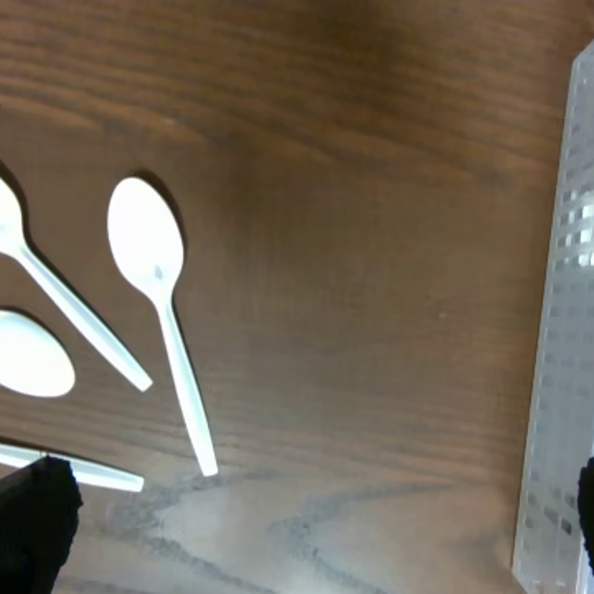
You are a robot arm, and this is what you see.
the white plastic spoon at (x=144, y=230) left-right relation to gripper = left
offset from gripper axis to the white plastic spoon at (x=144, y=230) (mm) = left: 98; down: 24
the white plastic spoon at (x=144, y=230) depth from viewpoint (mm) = 296
